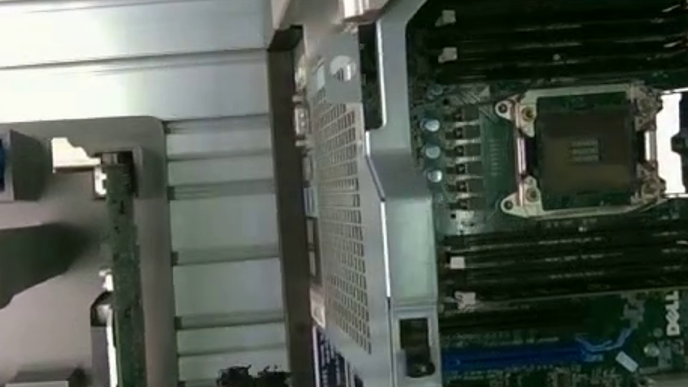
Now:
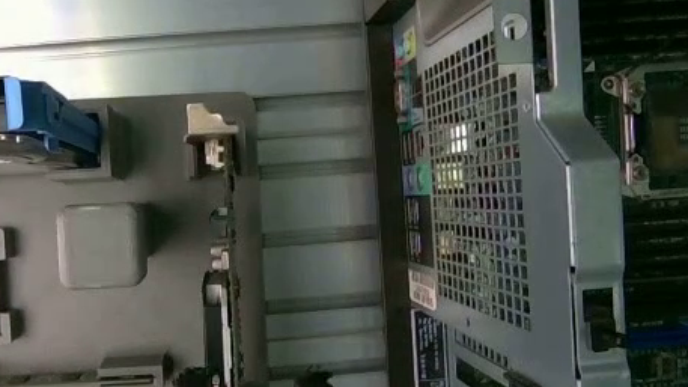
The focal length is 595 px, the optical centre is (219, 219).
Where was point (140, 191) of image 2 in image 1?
[52, 212]
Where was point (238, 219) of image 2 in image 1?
[142, 239]
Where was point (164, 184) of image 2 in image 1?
[73, 205]
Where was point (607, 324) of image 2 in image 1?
[421, 352]
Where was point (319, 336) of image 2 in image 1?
[228, 352]
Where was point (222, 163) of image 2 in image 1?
[105, 190]
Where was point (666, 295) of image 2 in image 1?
[560, 313]
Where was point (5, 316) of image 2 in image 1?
out of view
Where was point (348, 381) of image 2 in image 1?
out of view
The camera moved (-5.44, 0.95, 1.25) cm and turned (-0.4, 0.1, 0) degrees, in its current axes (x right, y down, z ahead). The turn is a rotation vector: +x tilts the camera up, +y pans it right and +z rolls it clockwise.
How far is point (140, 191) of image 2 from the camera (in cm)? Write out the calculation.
In image 1: (52, 212)
Lens distortion: small
Corrected for the turn = (52, 212) rotated by (0.4, -0.1, 0) degrees = (51, 208)
Parallax in x = 51 - 140 = -89 px
Pixels from centre = 51 - 219 = -168 px
Depth = (focal length × move right - pixels from centre × move ahead) / parallax = (595 × (-5.44) - (-168) × 1.25) / (-89) = (-3236.8 - (-210)) / (-89) = -3026.8 / (-89) = 34.0 cm
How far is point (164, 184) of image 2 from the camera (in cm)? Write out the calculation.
In image 1: (73, 205)
Lens distortion: small
Corrected for the turn = (73, 205) rotated by (0.4, -0.1, 0) degrees = (72, 201)
Parallax in x = 72 - 164 = -92 px
Pixels from centre = 72 - 219 = -147 px
Depth = (focal length × move right - pixels from centre × move ahead) / parallax = (595 × (-5.44) - (-147) × 1.25) / (-92) = (-3236.8 - (-183.75)) / (-92) = -3053.05 / (-92) = 33.2 cm
